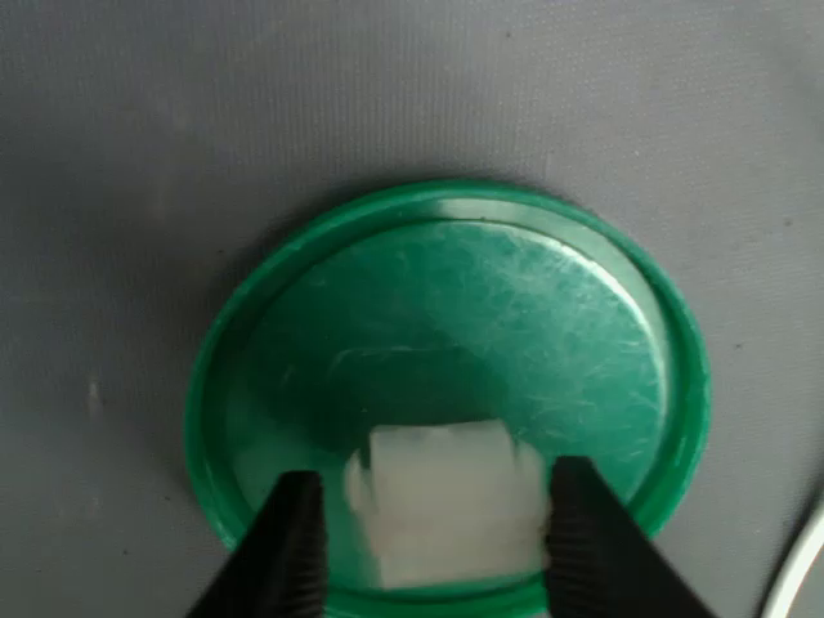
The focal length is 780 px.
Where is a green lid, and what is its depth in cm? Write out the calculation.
Pixel: (516, 295)
Endpoints: (187, 399), (710, 399)
Size in the image = 710 − 187 = 523 px
Physical size ≈ 8.4 cm
Distance = focal length × physical size ÷ size in the image = 780 × 8.4 ÷ 523 = 12.5 cm
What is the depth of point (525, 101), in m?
0.113
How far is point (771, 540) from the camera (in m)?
0.151
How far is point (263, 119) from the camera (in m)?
0.112
